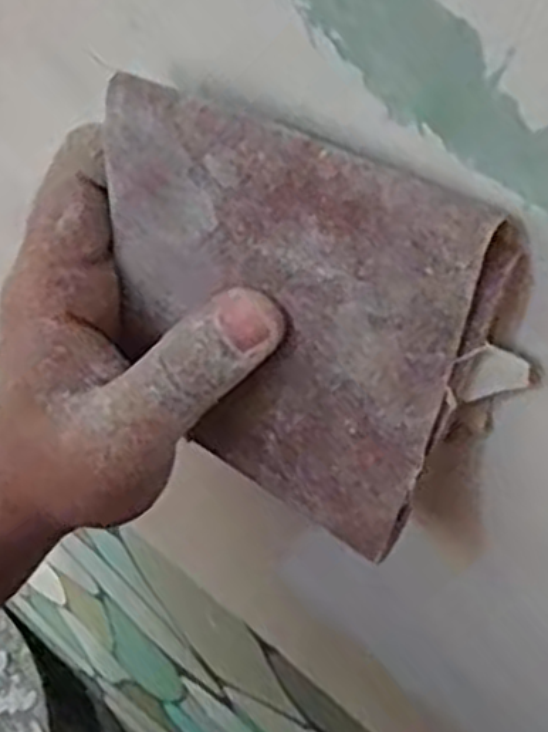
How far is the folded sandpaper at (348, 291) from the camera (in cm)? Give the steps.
Opposite edges: (108, 91), (536, 381)
True size ≈ 13.6 cm
Size in the image = √((536 − 108)² + (381 − 91)²) = 517 px
Focal length ≈ 1000 px
Depth = focal length × true size / size in the image = 1000 × 13.6 / 517 = 26.3 cm
